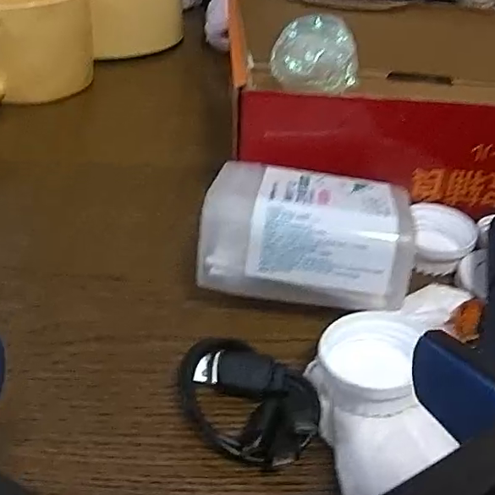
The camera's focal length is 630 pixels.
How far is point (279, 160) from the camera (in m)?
0.295
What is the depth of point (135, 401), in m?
0.214
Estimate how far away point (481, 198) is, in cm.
30.4
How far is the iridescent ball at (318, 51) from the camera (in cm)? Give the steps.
Actual span ≈ 6.0 cm
Edges: (271, 49), (357, 54)
Span in the image = √((357 - 271)² + (54 - 49)²) = 86 px
Distance = focal length · actual span / span in the image = 630 · 6.0 / 86 = 44.0 cm
